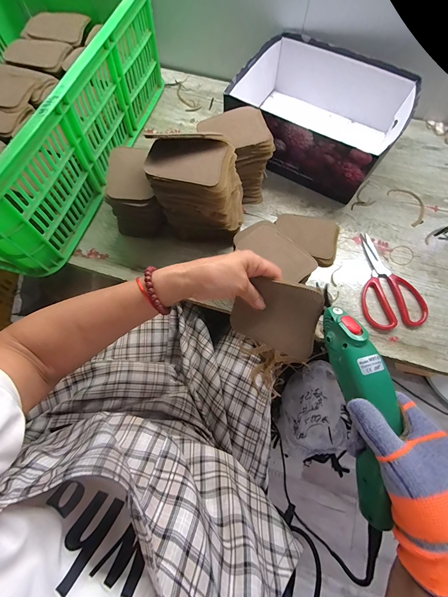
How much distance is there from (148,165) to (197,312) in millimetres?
250

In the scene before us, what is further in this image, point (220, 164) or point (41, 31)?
point (41, 31)

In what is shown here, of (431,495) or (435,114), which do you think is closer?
(431,495)

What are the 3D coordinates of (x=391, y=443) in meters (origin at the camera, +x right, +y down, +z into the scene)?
(0.140, 0.121, 0.226)

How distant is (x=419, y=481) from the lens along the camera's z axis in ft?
0.700

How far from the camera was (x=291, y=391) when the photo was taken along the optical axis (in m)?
0.842

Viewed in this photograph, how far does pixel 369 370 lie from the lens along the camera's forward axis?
25.1 centimetres

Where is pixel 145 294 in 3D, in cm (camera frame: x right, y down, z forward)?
(-8.6, -0.4, 29.6)

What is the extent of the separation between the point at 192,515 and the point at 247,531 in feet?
0.200

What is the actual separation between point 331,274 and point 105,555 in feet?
1.560

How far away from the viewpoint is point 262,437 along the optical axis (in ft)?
1.412

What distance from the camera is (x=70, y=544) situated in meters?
0.165

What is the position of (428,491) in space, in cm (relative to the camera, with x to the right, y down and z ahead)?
(15.8, 14.9, 20.9)

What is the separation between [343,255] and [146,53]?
0.599 meters

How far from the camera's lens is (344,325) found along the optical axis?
270 millimetres

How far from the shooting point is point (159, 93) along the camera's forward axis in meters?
0.686

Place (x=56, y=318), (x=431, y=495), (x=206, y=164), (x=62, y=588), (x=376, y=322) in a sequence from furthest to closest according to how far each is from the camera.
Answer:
(x=376, y=322) > (x=206, y=164) > (x=56, y=318) > (x=431, y=495) > (x=62, y=588)

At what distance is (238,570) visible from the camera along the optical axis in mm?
207

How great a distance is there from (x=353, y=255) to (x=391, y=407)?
13.24 inches

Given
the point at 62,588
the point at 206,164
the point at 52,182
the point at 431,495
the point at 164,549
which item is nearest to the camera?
the point at 62,588

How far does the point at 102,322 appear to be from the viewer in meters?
0.295

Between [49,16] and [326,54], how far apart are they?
2.090 feet
